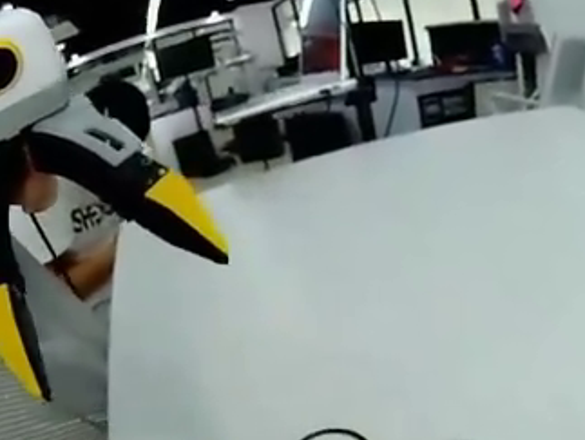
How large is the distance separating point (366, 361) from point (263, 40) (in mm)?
4723

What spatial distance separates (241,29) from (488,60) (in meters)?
3.093

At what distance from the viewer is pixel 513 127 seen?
25.92 inches

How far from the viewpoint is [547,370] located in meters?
0.170

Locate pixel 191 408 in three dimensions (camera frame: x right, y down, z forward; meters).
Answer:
(-0.061, 0.110, 0.202)

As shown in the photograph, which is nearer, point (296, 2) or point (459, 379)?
point (459, 379)

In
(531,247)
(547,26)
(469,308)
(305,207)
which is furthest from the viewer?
(547,26)

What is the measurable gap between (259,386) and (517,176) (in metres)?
0.411

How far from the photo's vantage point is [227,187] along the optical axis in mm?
593

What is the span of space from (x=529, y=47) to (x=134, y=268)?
7.642 ft

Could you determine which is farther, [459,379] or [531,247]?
[531,247]

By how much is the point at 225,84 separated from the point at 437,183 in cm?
391.7

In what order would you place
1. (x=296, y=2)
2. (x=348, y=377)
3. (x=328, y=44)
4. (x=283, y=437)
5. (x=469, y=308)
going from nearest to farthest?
(x=283, y=437) → (x=348, y=377) → (x=469, y=308) → (x=328, y=44) → (x=296, y=2)

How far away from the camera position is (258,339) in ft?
0.819

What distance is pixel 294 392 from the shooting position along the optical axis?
0.202 meters

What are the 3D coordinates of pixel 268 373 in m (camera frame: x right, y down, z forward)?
(-0.014, 0.093, 0.219)

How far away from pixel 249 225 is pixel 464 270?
24.5cm

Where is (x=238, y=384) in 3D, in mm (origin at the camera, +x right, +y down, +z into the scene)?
(-33, 99, 214)

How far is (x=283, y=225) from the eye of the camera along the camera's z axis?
0.416 m

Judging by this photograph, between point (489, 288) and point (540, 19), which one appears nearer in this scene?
point (489, 288)

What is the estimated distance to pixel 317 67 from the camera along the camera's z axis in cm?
77.1

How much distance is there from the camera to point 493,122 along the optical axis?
2.361 ft

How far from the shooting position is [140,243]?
460mm
